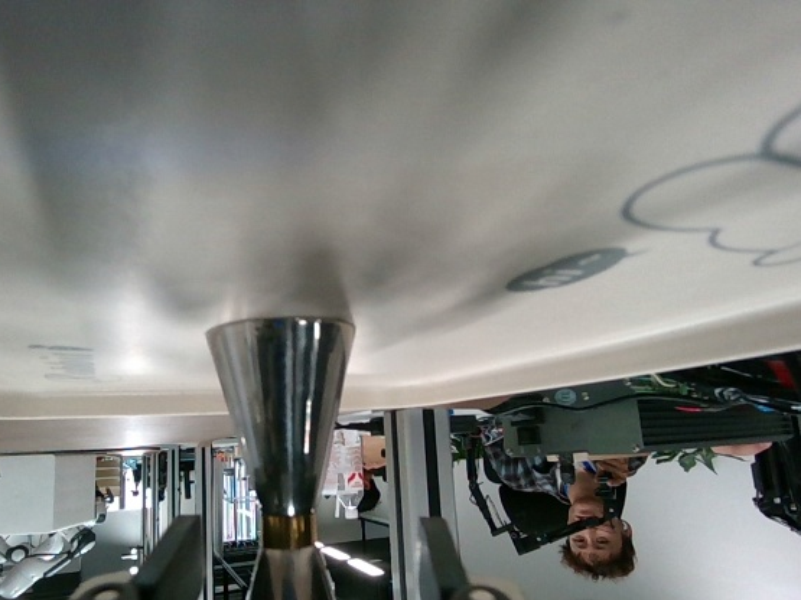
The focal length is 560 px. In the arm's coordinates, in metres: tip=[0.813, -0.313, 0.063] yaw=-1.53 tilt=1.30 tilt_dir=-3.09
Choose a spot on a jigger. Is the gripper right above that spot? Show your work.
Jigger: pixel (279, 367)
Going straight down, the gripper lands at: (296, 348)
Gap right in the picture ≈ -0.001 m
Gap up in the picture ≈ 0.039 m, after correcting for the viewing angle (in raw pixels, the point is below the landing spot)
Picture right, in the arm's axes = (cos(yaw), sin(yaw)) = (cos(-1.53), sin(-1.53)) = (0.041, -0.999)
Picture up, in the arm's axes = (-sin(yaw), cos(yaw)) = (0.999, 0.041)
Move = gap right × picture right + gap up × picture up = -0.001 × (0.041, -0.999) + 0.039 × (0.999, 0.041) = (0.039, 0.003) m
New position = tip + move = (0.813, -0.313) + (0.039, 0.003) = (0.852, -0.310) m
Length of the move = √(0.039² + 0.003²) = 0.039 m
Lined up (within 0.02 m)? 0.039 ≥ 0.02, so no
